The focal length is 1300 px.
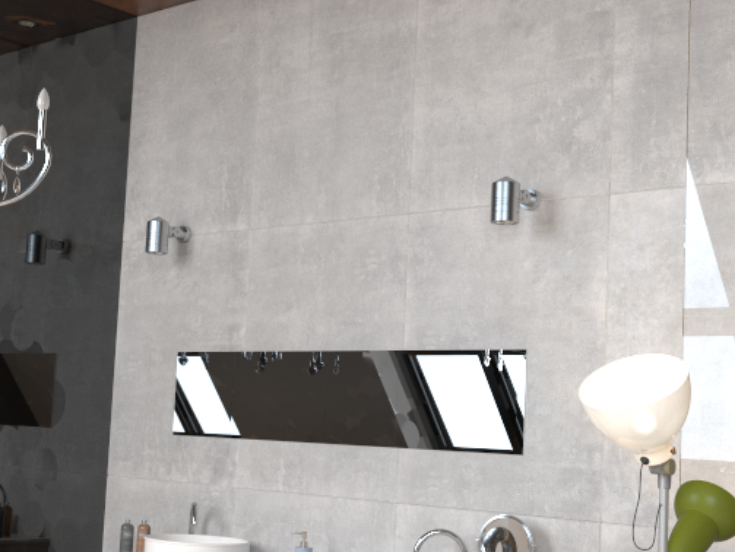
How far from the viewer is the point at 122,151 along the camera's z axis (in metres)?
6.26

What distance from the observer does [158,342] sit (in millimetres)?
5972

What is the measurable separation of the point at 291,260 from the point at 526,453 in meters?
1.40

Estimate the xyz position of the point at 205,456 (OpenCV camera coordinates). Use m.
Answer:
(-0.72, 0.80, 5.68)

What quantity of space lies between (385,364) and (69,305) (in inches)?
66.8

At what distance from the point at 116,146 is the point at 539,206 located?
2373 millimetres

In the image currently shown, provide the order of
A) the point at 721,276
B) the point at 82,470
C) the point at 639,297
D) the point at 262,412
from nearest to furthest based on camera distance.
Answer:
the point at 721,276 < the point at 639,297 < the point at 262,412 < the point at 82,470

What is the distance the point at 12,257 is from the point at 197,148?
990 mm

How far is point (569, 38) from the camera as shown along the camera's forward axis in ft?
15.7

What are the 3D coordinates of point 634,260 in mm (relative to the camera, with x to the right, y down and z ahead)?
(903, -51, 4512)

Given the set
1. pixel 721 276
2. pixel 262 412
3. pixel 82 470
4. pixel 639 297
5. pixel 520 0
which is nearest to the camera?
pixel 721 276

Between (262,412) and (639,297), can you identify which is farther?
(262,412)

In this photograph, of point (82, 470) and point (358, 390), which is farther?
point (82, 470)

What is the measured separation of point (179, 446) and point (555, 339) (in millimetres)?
1968

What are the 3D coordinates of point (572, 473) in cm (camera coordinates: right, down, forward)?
(70, 69, 455)

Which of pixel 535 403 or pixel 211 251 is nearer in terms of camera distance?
pixel 535 403

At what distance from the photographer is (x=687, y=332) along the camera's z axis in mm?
3676

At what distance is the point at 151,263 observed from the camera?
6074mm

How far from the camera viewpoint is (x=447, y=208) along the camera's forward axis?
5031 mm

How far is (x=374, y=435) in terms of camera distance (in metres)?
5.10

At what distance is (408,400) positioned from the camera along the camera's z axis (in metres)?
5.02

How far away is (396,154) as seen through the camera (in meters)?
5.22

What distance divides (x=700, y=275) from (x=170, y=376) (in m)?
2.91
